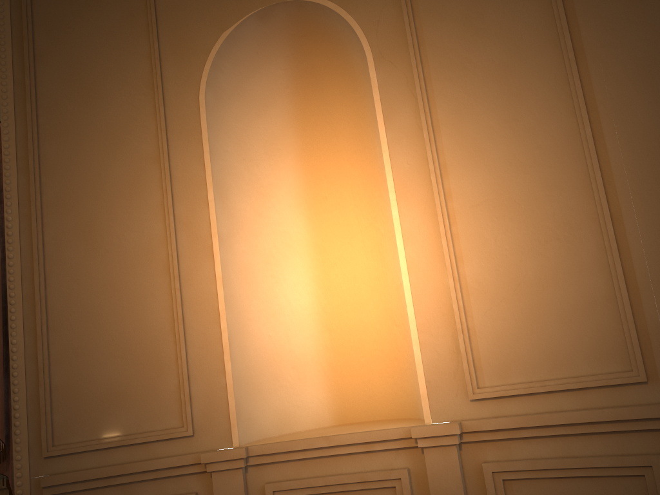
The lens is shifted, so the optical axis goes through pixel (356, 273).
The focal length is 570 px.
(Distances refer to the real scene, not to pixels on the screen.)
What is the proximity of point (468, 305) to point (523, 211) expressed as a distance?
469 millimetres

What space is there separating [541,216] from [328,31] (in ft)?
5.33

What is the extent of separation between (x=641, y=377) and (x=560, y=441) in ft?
1.36

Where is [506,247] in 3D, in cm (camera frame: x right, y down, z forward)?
(65, -11, 247)

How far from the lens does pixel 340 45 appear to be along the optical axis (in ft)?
10.4

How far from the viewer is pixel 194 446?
2.75 metres

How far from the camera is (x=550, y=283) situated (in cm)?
237

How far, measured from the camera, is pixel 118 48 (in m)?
3.11

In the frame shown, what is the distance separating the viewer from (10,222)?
2.87m

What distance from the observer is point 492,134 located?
255cm

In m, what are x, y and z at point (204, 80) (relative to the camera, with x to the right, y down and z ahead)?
(-0.81, -1.03, 3.05)

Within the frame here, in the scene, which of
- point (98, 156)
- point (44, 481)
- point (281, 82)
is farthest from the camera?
point (281, 82)

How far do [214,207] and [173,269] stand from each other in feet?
1.24

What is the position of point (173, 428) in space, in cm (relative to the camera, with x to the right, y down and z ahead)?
(-89, 75, 277)

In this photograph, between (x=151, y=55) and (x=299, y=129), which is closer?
(x=151, y=55)

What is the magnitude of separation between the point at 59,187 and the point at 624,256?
8.84 ft

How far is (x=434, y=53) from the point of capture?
8.90ft

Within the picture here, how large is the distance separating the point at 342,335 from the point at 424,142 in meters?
1.15

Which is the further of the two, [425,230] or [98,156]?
[98,156]

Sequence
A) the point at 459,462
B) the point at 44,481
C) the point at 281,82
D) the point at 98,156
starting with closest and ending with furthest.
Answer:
the point at 459,462, the point at 44,481, the point at 98,156, the point at 281,82

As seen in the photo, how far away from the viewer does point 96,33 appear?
3.12 meters

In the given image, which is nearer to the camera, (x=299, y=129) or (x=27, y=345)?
(x=27, y=345)

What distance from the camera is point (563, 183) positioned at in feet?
7.76
